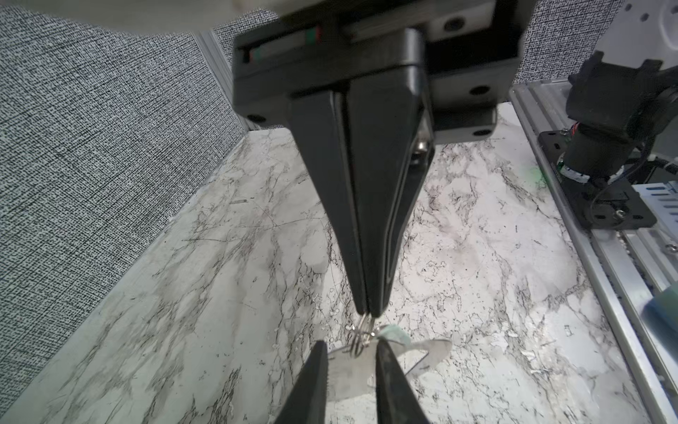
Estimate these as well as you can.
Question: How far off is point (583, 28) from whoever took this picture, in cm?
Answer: 47.2 cm.

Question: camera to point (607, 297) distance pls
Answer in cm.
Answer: 24.6 cm.

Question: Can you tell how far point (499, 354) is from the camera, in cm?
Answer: 23.6 cm.

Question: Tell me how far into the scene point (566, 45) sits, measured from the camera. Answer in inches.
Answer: 19.5 in.

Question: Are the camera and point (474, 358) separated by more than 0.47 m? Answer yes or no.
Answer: No.

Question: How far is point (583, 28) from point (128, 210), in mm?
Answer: 977 mm.

